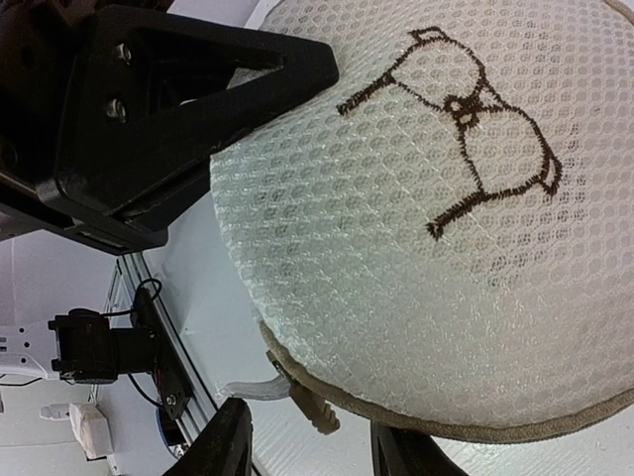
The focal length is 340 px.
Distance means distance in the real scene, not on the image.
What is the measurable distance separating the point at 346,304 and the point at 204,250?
13.61 inches

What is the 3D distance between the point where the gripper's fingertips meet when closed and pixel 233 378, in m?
0.268

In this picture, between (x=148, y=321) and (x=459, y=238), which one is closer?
(x=459, y=238)

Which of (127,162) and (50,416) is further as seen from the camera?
(50,416)

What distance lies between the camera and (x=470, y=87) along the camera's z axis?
7.4 cm

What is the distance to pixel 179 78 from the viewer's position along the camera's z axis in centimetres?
10.0

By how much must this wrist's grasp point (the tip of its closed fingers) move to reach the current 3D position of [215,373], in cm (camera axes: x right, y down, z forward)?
(-10.7, 10.1, 26.0)

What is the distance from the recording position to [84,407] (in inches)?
23.91

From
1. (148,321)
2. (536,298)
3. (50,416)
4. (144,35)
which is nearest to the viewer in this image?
(536,298)

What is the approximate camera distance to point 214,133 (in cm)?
8.1

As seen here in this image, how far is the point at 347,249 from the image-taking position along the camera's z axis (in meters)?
0.075

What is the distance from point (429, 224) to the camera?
0.234ft

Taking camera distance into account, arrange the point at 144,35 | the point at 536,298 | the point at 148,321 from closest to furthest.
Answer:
the point at 536,298, the point at 144,35, the point at 148,321

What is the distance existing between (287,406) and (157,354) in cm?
22.2

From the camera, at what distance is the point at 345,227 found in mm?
77

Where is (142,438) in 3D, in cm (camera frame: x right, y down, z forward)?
(-29.5, 35.2, 47.7)

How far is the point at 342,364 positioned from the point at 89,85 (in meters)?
0.093

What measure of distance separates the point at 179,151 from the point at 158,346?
40.2 cm

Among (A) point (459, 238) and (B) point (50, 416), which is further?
(B) point (50, 416)

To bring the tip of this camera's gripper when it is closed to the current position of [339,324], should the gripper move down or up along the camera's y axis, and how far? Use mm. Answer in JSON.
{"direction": "up", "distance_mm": 32}

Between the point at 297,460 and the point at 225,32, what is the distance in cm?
31.5

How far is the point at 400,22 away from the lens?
8.4 centimetres

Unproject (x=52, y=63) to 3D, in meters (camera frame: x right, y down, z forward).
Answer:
(-0.072, -0.049, 0.068)

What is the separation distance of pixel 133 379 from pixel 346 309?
0.510 m

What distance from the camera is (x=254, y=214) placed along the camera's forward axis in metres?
0.083

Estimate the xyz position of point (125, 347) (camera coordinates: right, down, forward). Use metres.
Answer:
(-0.233, 0.137, 0.371)

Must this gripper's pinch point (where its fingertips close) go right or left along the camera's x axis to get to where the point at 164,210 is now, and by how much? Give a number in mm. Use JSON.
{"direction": "left", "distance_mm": 47}
